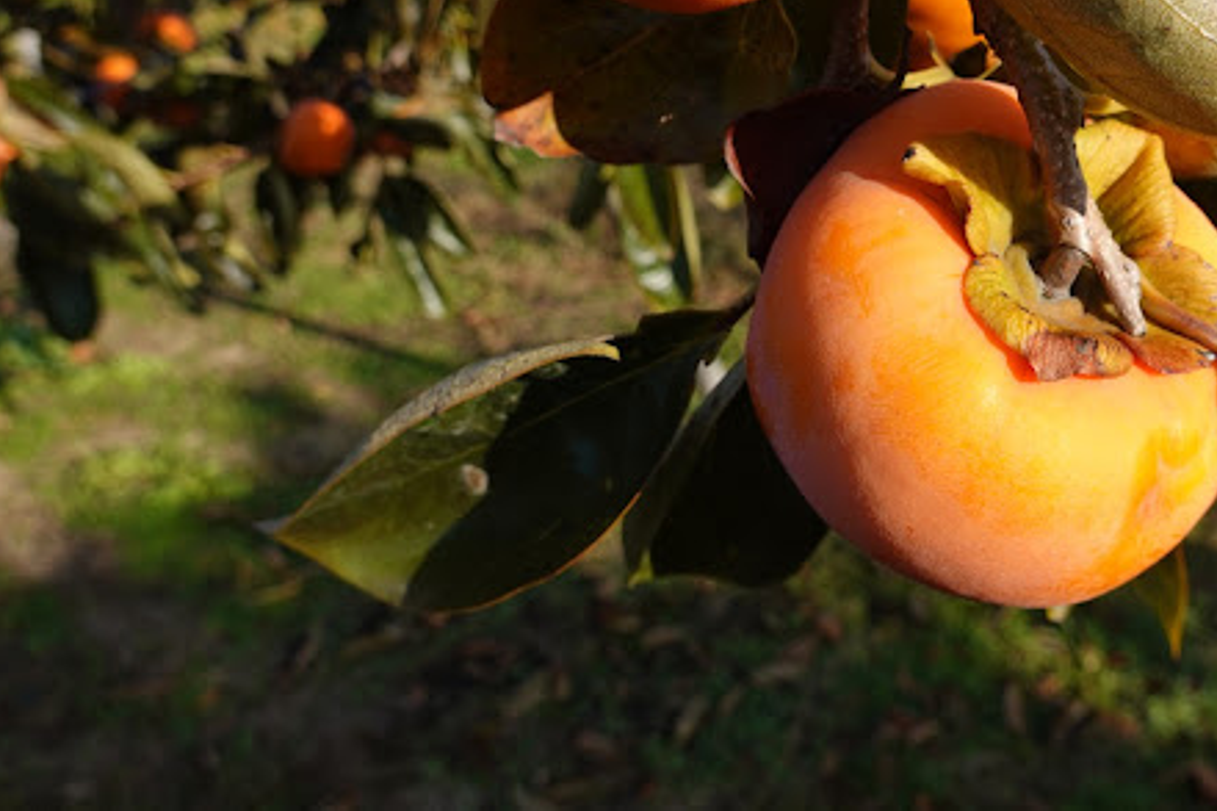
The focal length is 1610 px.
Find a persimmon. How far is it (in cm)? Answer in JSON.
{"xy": [963, 394], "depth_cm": 24.2}
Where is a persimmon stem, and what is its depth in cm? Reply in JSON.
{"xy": [1030, 89], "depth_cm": 24.2}
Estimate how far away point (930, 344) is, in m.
0.24
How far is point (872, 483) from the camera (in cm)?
25.1
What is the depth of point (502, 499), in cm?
30.1
